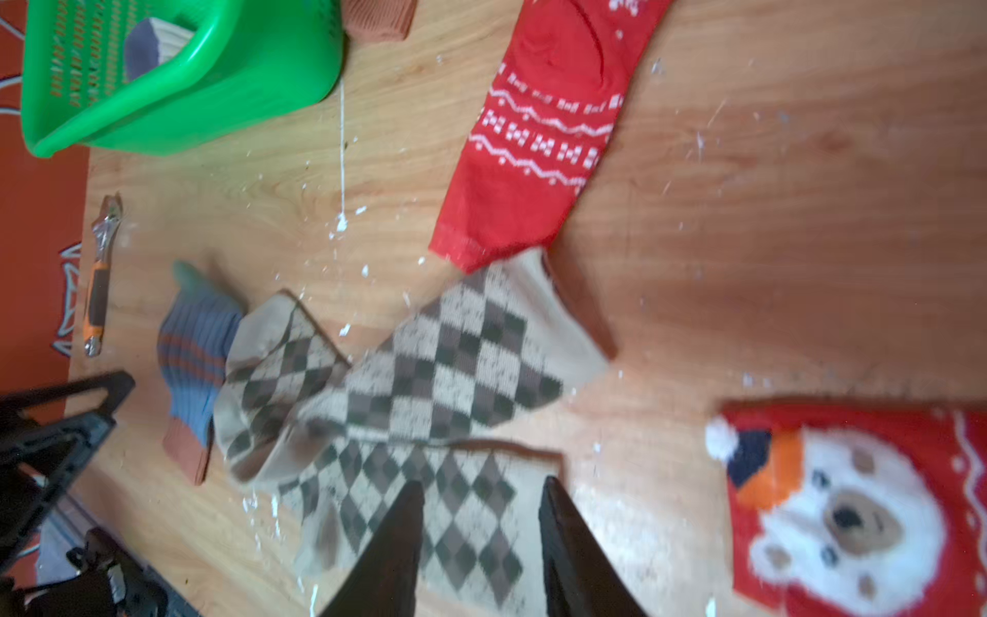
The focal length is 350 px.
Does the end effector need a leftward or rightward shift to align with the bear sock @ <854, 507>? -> right
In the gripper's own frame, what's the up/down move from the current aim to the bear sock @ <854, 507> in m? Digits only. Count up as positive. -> -0.030
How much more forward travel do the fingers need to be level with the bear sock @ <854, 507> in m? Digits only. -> 0.019
